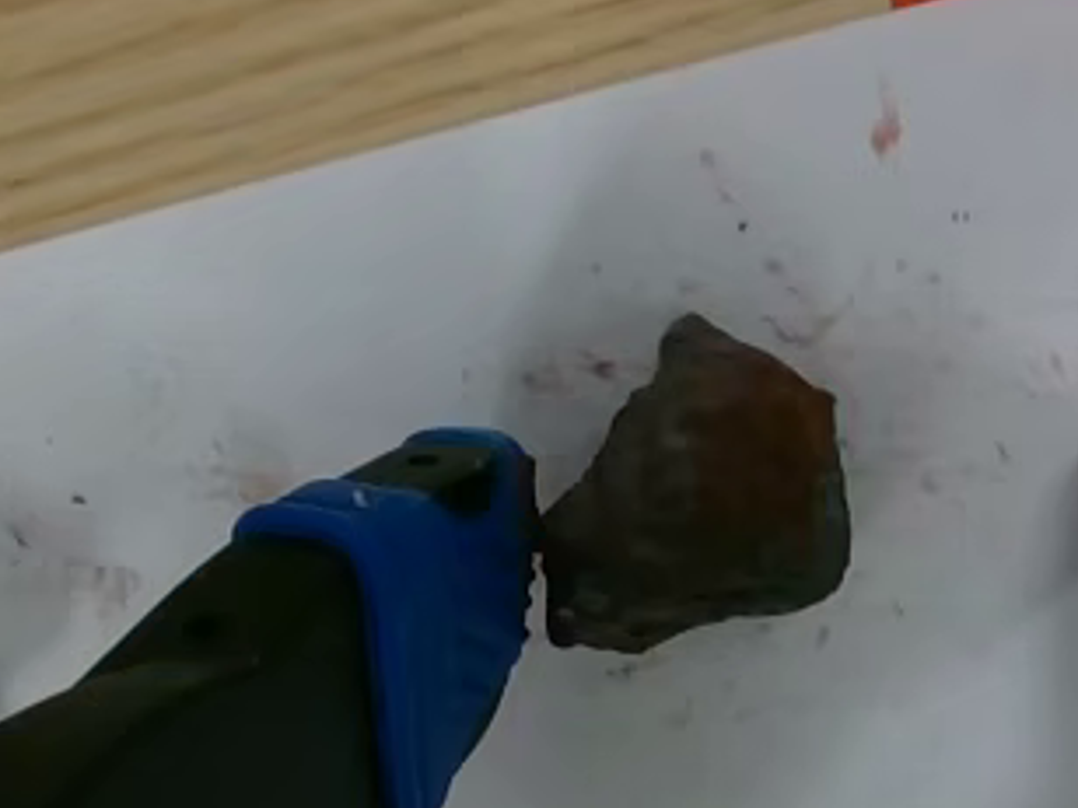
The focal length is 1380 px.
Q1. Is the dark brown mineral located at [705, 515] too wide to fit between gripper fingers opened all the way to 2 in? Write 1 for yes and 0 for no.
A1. 0

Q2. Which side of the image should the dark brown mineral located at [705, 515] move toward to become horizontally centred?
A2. left

